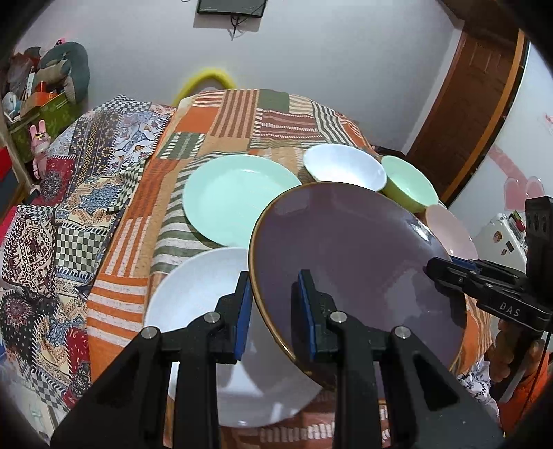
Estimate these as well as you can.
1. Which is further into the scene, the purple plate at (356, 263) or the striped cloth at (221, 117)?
striped cloth
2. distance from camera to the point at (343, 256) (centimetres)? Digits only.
15.8
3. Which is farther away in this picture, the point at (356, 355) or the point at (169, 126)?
point at (169, 126)
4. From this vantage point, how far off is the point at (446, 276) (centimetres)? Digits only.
13.9
